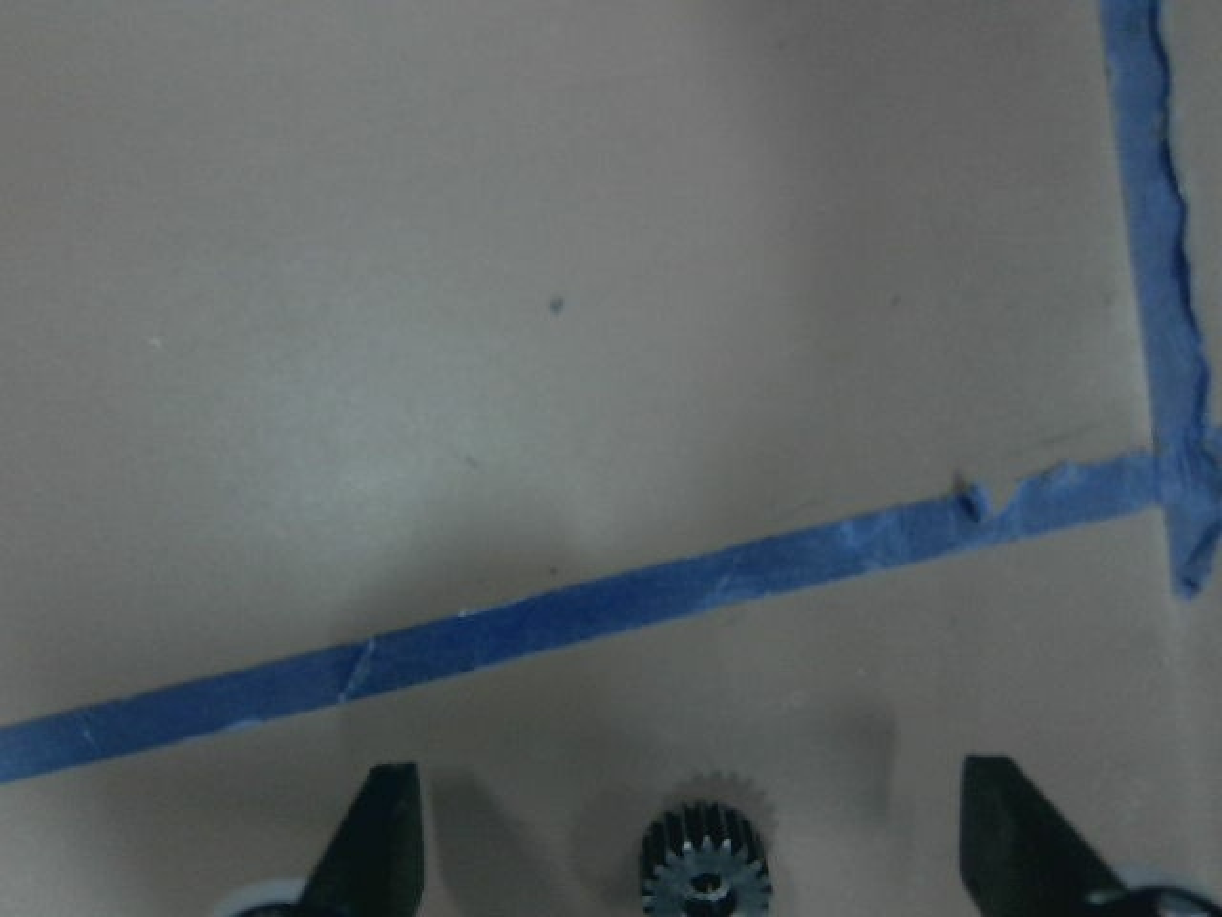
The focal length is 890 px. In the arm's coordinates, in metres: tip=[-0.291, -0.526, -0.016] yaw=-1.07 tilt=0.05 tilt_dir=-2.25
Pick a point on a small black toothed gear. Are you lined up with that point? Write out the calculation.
Small black toothed gear: at (701, 851)
Spot straight below the gripper: (684, 779)
Gap right in the image ≈ 0.001 m
Gap up in the image ≈ -0.004 m
Image right, in the arm's axes = (cos(yaw), sin(yaw)) = (cos(-1.07), sin(-1.07)) = (0.480, -0.877)
Image up, in the arm's axes = (-sin(yaw), cos(yaw)) = (0.877, 0.480)
Move = gap right × image right + gap up × image up = 0.001 × (0.480, -0.877) + (-0.004) × (0.877, 0.480) = (-0.003, -0.003) m
Goal = tip + move = (-0.291, -0.526) + (-0.003, -0.003) = (-0.294, -0.529) m
Distance to move = √((-0.003)² + (-0.003)²) = 0.004 m
Lined up (within 0.02 m)? 0.004 < 0.02, so yes
